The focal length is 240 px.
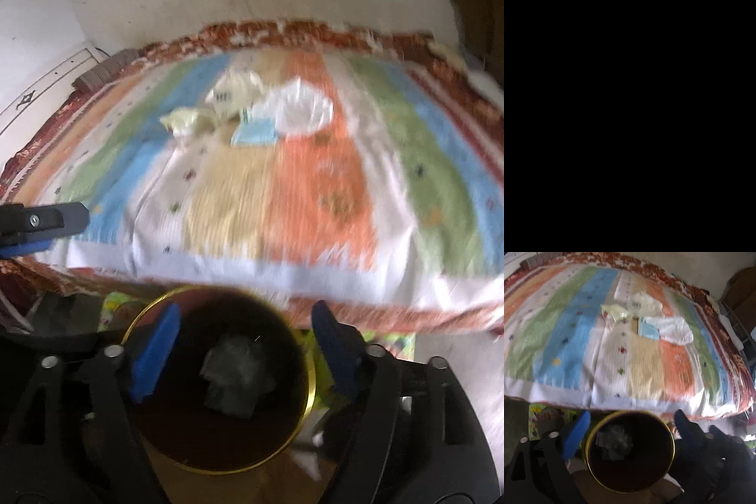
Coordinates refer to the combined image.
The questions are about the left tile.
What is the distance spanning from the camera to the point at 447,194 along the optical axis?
0.248 m

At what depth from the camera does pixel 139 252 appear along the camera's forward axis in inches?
11.10

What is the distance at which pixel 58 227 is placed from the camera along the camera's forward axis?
0.309 ft

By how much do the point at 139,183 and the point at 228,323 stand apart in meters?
0.279

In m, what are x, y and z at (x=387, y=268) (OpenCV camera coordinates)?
(0.149, 0.019, 0.233)

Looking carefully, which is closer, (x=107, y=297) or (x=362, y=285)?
(x=362, y=285)

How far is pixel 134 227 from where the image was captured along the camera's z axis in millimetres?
283

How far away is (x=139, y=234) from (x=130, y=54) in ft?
4.164

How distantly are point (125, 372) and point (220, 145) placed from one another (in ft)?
1.122

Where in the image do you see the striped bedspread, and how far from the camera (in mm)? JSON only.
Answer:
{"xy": [317, 194], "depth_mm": 272}

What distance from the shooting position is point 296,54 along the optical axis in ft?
1.921

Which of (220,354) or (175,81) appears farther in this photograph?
(175,81)

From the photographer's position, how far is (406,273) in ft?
0.749

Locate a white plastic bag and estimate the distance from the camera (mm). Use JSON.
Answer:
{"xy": [302, 105], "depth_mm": 256}

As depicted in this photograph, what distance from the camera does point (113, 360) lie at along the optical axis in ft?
0.248

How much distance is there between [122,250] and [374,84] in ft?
2.193

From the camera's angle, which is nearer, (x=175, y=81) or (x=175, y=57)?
(x=175, y=81)

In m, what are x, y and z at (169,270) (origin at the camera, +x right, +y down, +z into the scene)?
(-0.101, 0.023, 0.284)

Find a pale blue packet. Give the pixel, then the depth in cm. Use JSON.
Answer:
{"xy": [257, 134], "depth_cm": 33.0}

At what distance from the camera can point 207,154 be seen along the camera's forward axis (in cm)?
33.3
